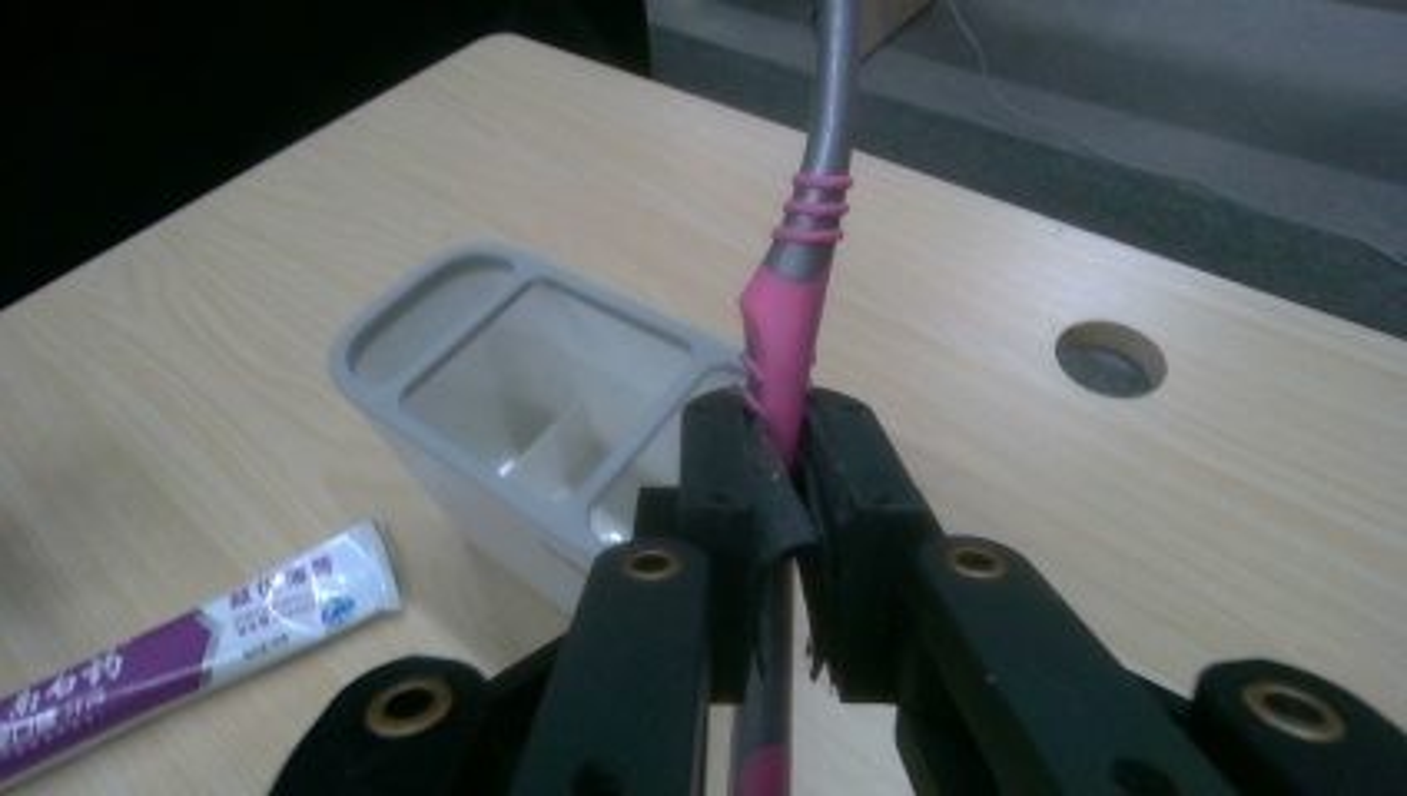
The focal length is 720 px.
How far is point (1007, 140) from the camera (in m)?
1.497
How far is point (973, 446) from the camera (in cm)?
32.5
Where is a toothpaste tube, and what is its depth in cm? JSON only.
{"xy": [330, 588], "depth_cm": 29.4}
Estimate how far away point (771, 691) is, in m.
0.088
